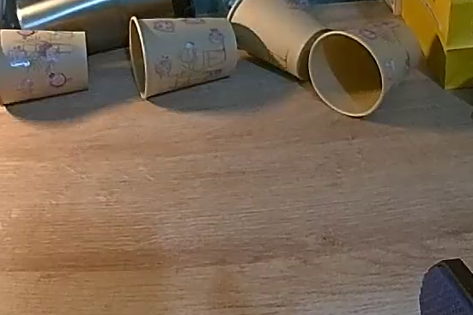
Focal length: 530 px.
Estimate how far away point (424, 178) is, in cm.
35.8
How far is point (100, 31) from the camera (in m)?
0.506
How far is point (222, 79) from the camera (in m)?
0.483
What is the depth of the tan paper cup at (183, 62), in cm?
46.0
